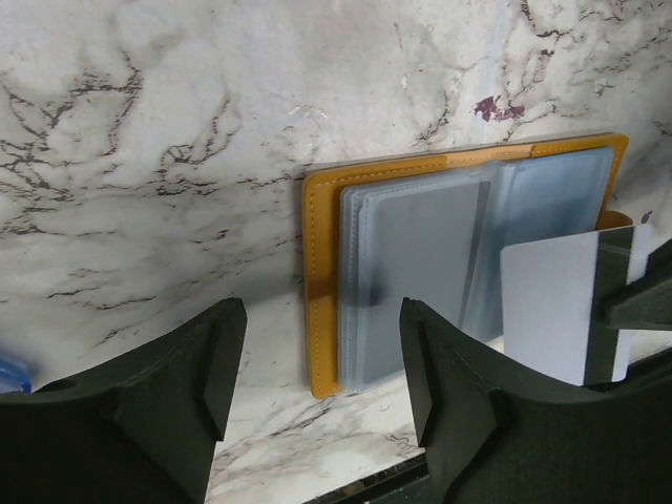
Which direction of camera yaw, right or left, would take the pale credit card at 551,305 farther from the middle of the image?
Left.
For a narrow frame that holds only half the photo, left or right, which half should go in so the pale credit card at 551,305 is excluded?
Left.
